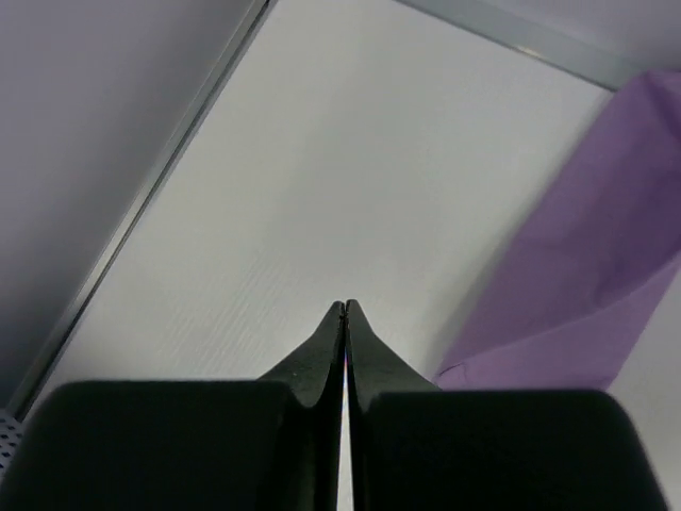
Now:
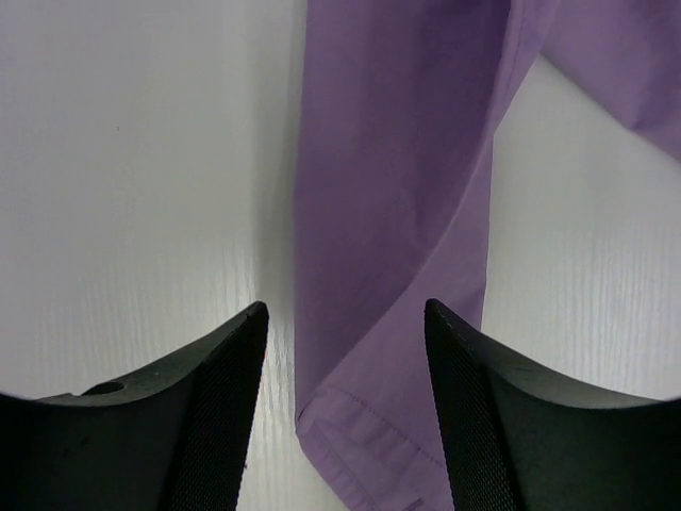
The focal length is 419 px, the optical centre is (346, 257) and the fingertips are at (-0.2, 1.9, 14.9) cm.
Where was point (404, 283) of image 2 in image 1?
[566, 321]
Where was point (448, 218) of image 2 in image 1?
[622, 296]
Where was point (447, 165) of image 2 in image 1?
[634, 266]
